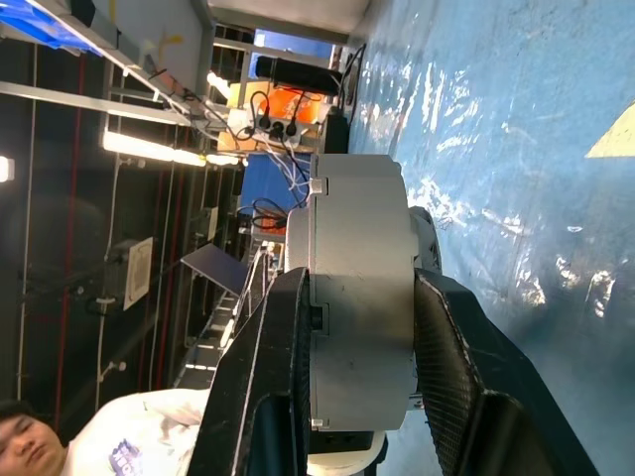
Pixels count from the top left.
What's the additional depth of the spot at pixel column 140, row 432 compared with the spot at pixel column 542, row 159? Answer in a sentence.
My estimate is 81.7 centimetres.

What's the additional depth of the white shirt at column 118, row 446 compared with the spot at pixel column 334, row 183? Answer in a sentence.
My estimate is 87.3 centimetres.

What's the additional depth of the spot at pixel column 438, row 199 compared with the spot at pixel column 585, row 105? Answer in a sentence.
My estimate is 13.2 centimetres.

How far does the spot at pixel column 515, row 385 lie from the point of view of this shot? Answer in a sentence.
It's 6.1 centimetres away.

